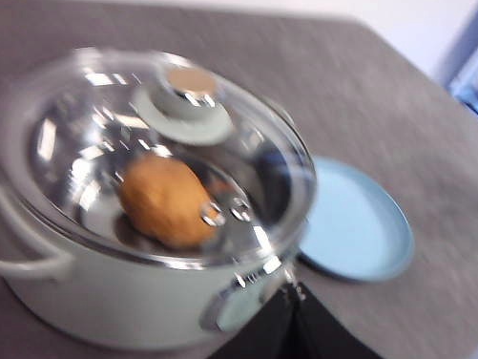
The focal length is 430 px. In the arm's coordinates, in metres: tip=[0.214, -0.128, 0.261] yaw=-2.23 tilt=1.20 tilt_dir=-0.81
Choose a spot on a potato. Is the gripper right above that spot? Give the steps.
Potato: at (164, 200)
Going straight down, the gripper lands: below the image
Offset right in the image ≈ -0.054 m
Offset up in the image ≈ 0.178 m
Image right, in the arm's axes = (cos(yaw), sin(yaw)) = (cos(-2.23), sin(-2.23)) = (-0.612, -0.790)
Image up, in the arm's axes = (-sin(yaw), cos(yaw)) = (0.790, -0.612)
Move = offset right × image right + offset up × image up = -0.054 × (-0.612, -0.790) + 0.178 × (0.790, -0.612) = (0.174, -0.066) m
New position = tip + move = (0.214, -0.128) + (0.174, -0.066) = (0.388, -0.194) m
Distance to move = √(0.174² + (-0.066)²) = 0.186 m
Lined up (within 0.02 m)? 0.186 ≥ 0.02, so no
